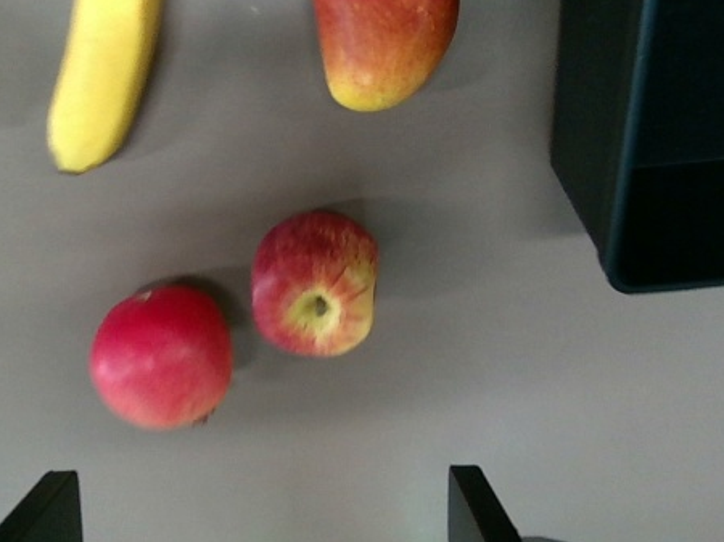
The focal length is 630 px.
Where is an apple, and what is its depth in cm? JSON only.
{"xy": [316, 282], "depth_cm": 29.8}
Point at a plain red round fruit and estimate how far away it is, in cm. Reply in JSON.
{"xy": [161, 357], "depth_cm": 32.4}
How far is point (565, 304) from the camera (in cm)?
37.7
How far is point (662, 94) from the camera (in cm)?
31.2
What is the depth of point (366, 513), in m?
0.475
